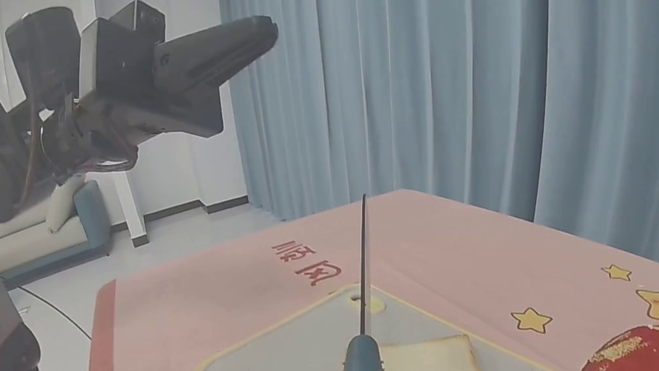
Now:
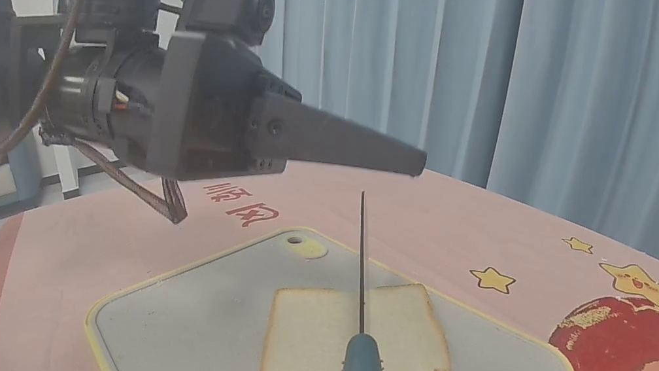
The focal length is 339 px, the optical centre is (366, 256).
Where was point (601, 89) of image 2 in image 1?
[636, 97]
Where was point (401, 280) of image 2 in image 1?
[449, 330]
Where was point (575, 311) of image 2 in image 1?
[606, 345]
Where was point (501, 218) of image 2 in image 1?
[542, 253]
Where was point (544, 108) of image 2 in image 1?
[583, 123]
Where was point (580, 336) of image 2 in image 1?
[608, 369]
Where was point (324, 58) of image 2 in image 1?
[365, 94]
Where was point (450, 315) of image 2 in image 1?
[491, 359]
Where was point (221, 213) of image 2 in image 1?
[291, 273]
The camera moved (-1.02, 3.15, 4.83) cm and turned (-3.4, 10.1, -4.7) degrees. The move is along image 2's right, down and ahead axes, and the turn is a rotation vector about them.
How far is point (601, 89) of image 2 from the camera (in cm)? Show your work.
Match in image 1: (636, 97)
Lens distortion: too large to triangulate
Depth by eye ≈ 66.0 cm
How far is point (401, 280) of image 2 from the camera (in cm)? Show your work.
Match in image 1: (449, 330)
Lens distortion: small
Corrected for the turn = (449, 330) rotated by (3.4, -10.1, 4.7) degrees = (382, 311)
Disparity in y = 311 - 280 = 31 px
Pixels from centre = 311 - 256 = 55 px
Depth = (focal length · move down - pixels from centre · move ahead) / disparity = (339 · 3.15 - 55 · 4.83) / 31 = (1067.85 - 265.65) / 31 = 802.2 / 31 = 25.9 cm
